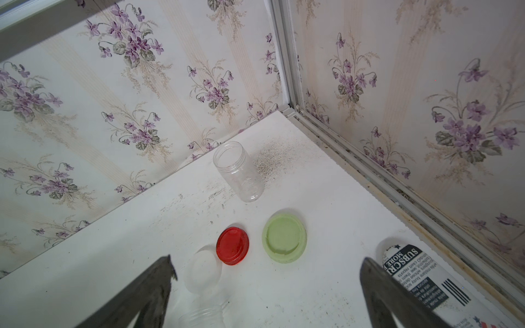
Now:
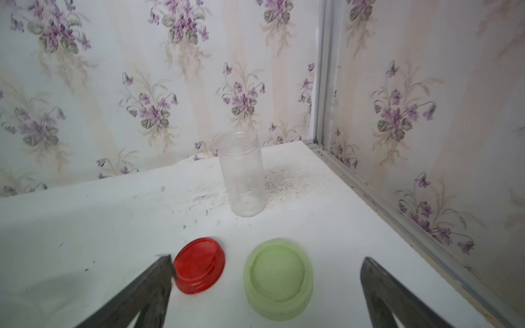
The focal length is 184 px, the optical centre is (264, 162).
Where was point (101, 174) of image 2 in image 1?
[124, 197]
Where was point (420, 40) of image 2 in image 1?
[357, 17]
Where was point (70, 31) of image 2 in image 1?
[36, 96]
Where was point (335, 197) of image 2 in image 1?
[314, 163]
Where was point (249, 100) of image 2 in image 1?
[221, 91]
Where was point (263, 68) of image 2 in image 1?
[224, 56]
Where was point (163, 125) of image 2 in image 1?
[156, 141]
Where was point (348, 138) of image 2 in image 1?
[317, 99]
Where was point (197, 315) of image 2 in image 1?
[242, 275]
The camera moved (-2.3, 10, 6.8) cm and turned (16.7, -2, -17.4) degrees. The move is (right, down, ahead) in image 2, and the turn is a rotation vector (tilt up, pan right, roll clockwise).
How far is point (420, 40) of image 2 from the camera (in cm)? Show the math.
In image 1: (357, 17)
Lens distortion: small, but non-square pixels can throw off triangulation
Depth by eye ≈ 27.8 cm
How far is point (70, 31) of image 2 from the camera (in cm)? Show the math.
In image 1: (36, 96)
Lens distortion: small, but non-square pixels can throw off triangulation
Depth by eye ≈ 36.5 cm
